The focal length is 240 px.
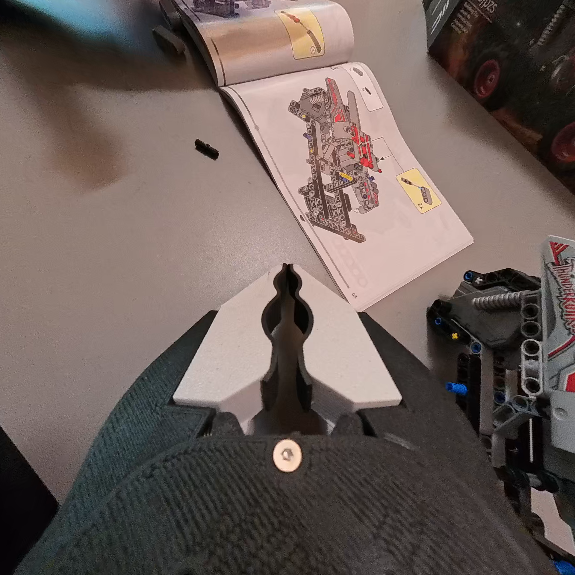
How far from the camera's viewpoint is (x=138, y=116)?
0.533 ft

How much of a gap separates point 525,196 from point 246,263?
0.266 meters

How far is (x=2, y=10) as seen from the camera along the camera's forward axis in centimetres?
16.2

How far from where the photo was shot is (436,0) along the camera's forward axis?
25.2 centimetres

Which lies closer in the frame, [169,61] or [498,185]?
[169,61]

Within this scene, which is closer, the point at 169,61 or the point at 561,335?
the point at 561,335

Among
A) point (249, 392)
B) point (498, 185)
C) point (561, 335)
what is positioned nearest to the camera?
point (249, 392)

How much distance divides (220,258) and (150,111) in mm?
117

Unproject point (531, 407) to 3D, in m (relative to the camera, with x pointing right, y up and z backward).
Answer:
(0.114, -0.056, -0.112)

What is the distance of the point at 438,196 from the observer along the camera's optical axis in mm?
200

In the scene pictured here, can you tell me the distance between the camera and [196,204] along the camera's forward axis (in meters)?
0.155

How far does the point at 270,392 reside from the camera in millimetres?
76

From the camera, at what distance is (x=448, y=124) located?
0.749 ft

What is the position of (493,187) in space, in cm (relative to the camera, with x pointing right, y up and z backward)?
(18.6, 9.0, -21.8)

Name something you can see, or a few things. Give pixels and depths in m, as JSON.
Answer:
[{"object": "grey table", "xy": [124, 249], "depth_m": 0.139}, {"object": "open instruction booklet", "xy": [358, 186], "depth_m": 0.185}, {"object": "small black pin", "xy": [207, 149], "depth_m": 0.164}]

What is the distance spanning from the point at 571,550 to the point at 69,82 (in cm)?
42.8

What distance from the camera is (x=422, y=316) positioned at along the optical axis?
0.549 feet

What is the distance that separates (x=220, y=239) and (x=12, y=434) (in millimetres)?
132
